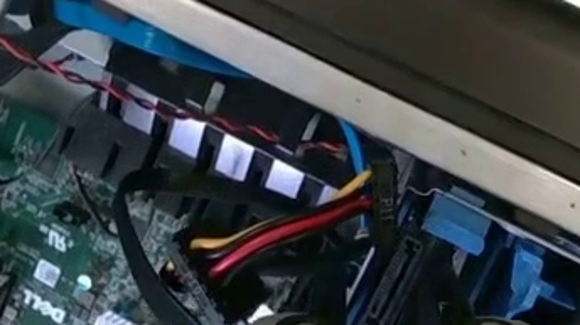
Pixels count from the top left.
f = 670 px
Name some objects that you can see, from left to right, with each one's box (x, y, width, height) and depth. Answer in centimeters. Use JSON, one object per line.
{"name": "black cable", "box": [128, 168, 182, 49], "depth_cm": 24.1}
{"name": "blue cable", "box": [337, 118, 29, 57], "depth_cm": 22.0}

